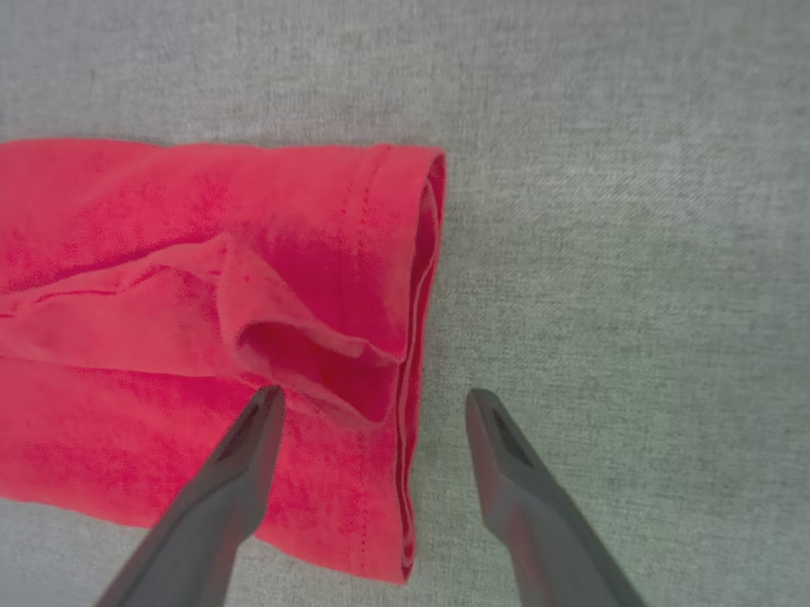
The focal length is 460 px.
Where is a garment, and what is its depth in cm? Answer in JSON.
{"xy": [50, 293], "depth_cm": 13.4}
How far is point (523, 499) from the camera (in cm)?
7.6
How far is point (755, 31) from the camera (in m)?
0.103
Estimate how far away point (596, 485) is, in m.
0.118
